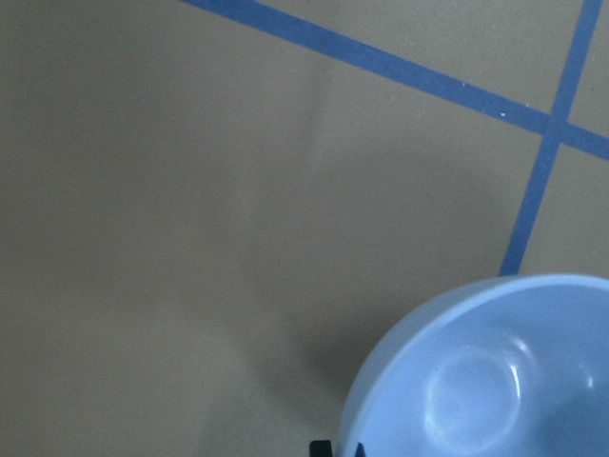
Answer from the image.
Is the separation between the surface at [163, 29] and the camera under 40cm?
yes
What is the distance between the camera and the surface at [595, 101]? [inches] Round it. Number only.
8
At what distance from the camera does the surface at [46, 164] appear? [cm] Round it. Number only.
17
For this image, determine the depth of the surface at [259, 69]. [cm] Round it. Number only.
18
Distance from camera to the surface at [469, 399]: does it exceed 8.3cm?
yes
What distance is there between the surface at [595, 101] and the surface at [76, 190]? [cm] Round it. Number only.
23
